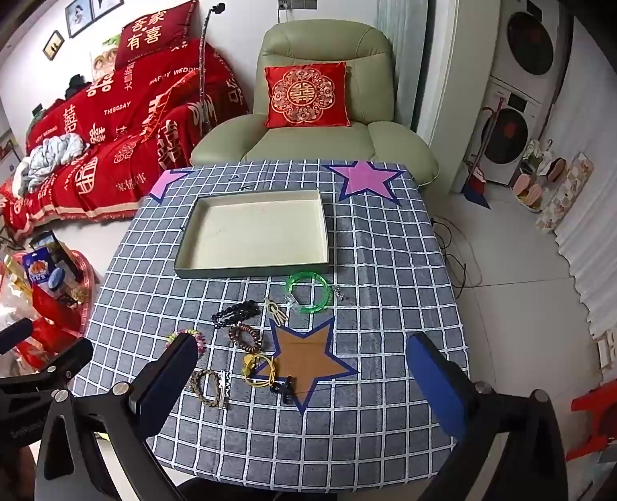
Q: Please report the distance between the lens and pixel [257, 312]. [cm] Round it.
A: Maybe 40 centimeters.
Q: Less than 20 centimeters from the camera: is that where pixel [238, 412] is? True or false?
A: false
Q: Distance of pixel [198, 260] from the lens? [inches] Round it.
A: Roughly 18 inches from the viewpoint.
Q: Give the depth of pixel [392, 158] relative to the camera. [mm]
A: Approximately 824 millimeters.
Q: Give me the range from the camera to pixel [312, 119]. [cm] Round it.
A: About 106 centimeters.
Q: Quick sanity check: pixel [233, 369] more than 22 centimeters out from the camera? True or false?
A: true
